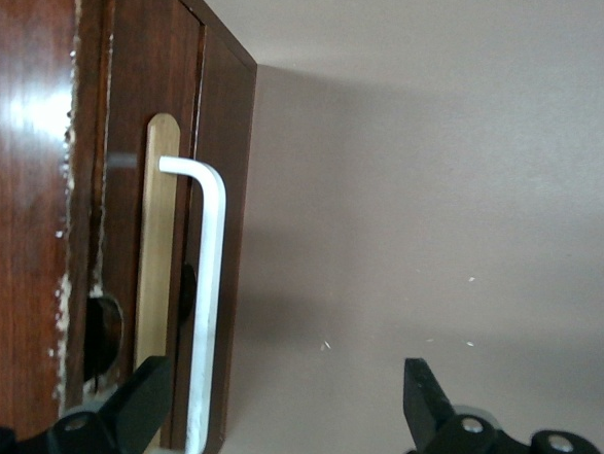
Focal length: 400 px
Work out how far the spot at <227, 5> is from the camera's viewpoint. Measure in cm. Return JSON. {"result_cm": 33.9}
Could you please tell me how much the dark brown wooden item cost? I'm sorry, but the photo doesn't show its price, so I can't tell.
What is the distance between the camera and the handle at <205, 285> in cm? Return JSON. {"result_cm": 19.2}
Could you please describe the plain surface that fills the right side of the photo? It is a plain, greyish-beige surface with a few small pale specks on it.
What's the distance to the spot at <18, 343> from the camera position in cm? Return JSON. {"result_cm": 14.8}
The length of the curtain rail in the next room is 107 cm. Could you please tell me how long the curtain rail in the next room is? It is 107 cm long.
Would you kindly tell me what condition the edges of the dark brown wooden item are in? The edges look worn and chipped, with pale material showing through.
